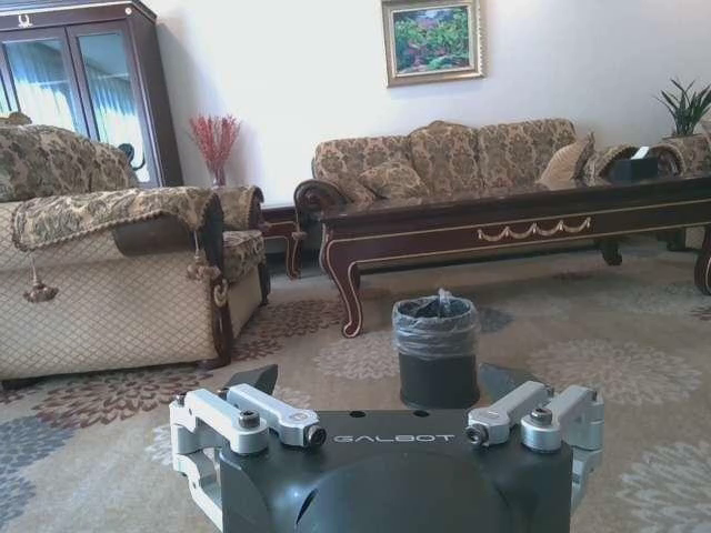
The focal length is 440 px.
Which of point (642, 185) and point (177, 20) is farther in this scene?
point (177, 20)

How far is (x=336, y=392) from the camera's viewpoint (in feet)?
4.410

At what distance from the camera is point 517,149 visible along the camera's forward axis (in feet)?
11.031

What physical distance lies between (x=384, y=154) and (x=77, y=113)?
2298 mm

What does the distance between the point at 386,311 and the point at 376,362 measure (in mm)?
595

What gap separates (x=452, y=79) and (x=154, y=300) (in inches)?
119.34

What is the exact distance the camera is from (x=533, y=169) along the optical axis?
3367 millimetres

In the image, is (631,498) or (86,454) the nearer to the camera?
(631,498)

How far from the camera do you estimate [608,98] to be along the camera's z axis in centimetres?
361.7

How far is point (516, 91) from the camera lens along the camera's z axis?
3611mm

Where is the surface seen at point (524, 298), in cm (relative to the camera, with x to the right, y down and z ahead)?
(79.7, 12.0, 208.2)

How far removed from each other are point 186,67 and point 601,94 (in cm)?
342.4

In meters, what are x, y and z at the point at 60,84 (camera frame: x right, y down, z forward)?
(-2.176, -1.380, 3.182)

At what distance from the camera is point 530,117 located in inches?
143.79

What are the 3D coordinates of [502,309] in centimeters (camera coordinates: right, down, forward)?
(64.8, 16.2, 195.2)

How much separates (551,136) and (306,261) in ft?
7.121

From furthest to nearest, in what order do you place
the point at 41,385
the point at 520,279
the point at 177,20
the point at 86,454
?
1. the point at 177,20
2. the point at 520,279
3. the point at 41,385
4. the point at 86,454

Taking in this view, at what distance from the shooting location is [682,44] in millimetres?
3542

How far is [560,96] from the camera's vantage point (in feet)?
11.869

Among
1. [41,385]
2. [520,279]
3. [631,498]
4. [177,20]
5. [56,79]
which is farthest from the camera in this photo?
[177,20]

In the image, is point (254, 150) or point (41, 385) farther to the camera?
point (254, 150)

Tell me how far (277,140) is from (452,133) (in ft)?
4.709

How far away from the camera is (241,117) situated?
361.0 cm
